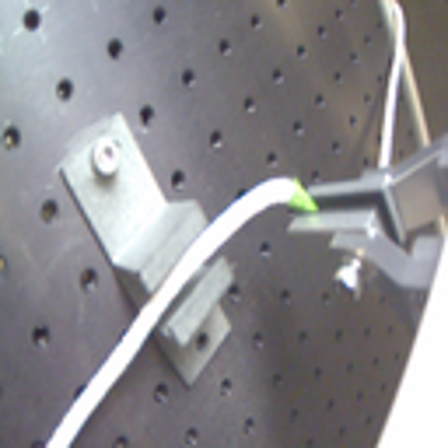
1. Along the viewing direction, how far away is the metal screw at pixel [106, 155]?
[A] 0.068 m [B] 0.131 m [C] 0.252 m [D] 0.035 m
B
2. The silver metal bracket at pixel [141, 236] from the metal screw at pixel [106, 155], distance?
0.026 m
